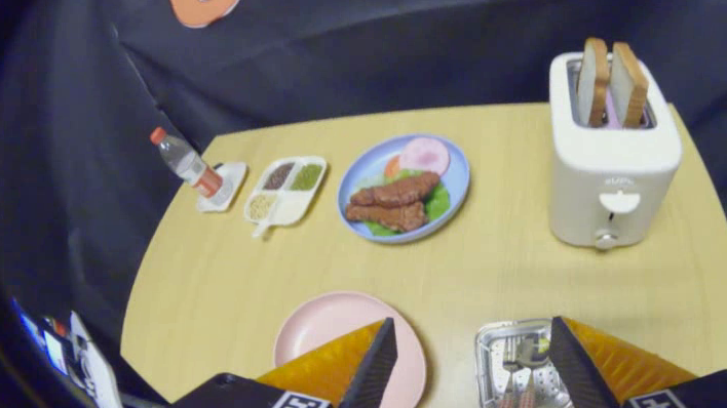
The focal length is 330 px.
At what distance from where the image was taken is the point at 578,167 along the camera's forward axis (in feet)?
0.697

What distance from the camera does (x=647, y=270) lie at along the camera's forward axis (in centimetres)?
25.7

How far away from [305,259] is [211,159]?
0.545 meters

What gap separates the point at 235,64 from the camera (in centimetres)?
76.7

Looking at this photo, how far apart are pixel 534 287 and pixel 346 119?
1.730 ft

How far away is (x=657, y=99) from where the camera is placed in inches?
7.55

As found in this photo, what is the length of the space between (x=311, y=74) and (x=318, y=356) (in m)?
0.743

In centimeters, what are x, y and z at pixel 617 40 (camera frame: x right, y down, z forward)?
(44.1, -35.7, 40.2)

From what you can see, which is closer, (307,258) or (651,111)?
(651,111)

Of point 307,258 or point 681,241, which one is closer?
point 681,241

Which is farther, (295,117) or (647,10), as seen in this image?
(295,117)

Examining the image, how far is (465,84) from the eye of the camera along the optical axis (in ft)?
2.019

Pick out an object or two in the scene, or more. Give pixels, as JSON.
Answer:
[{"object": "wire holder", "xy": [492, 342]}]

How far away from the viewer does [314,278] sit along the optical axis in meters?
0.454

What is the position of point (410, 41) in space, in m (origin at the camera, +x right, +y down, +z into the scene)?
(0.070, -0.366, 0.577)

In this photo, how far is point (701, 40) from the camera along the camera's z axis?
29.1 centimetres

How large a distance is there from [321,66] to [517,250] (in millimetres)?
613

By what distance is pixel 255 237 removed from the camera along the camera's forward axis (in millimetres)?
563
